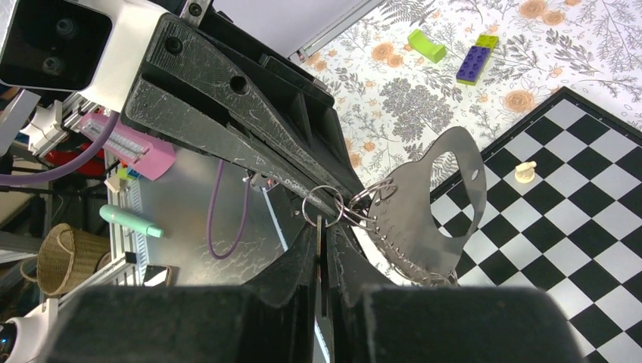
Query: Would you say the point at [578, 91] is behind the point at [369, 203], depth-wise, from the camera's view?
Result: yes
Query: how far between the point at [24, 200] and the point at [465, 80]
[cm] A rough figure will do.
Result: ~304 centimeters
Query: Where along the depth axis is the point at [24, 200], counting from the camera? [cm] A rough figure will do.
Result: ~236 centimeters
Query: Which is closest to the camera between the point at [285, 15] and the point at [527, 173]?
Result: the point at [527, 173]
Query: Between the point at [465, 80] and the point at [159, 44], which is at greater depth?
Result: the point at [465, 80]
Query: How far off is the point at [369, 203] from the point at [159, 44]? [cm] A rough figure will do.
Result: ~12 centimeters
